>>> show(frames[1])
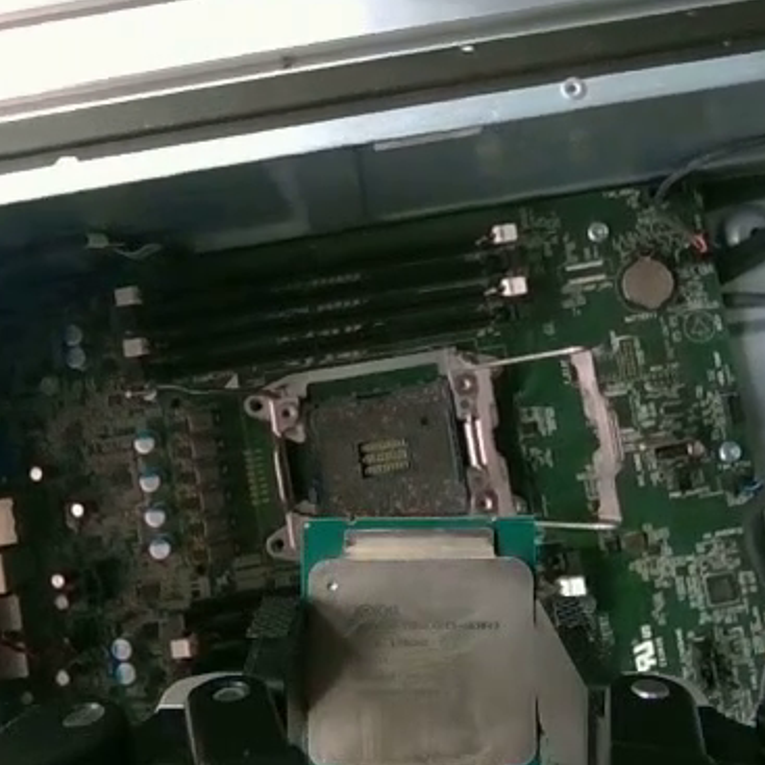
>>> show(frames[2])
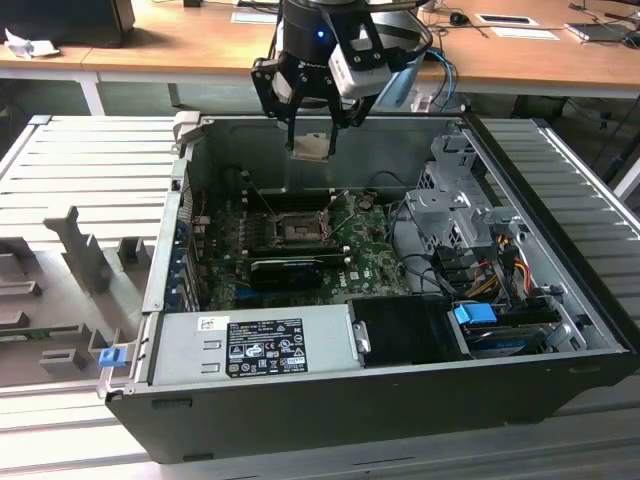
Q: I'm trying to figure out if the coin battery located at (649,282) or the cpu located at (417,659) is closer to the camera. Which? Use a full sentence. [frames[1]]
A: In the comparison between the coin battery located at (649,282) and the cpu located at (417,659), the closer to the camera is the cpu.
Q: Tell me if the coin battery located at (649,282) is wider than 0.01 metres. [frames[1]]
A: Yes.
